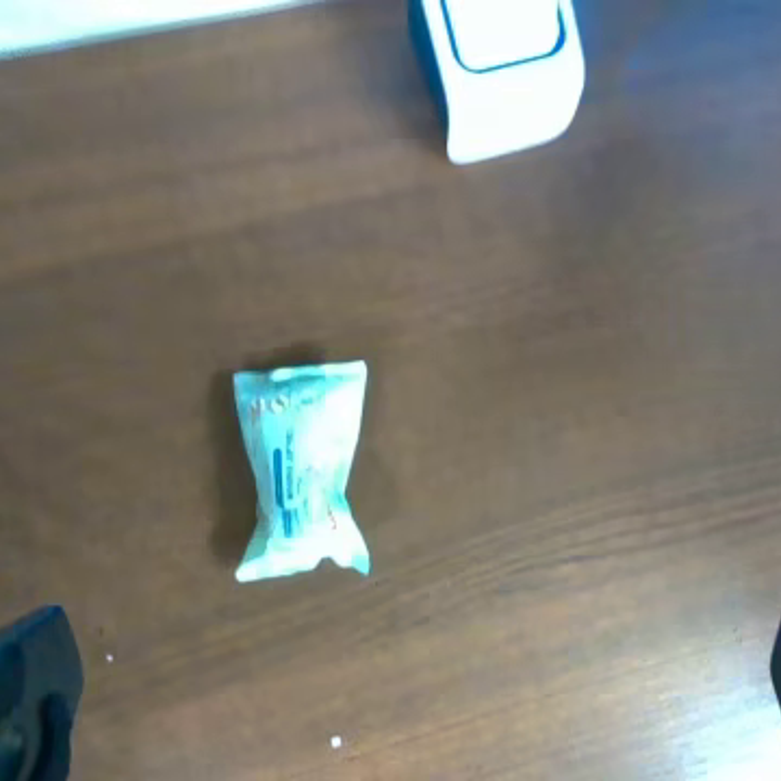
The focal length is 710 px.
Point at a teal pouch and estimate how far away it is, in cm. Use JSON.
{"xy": [302, 400], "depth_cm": 40.0}
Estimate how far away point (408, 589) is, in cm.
42.6
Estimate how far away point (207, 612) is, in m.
0.412
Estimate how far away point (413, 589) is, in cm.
42.6
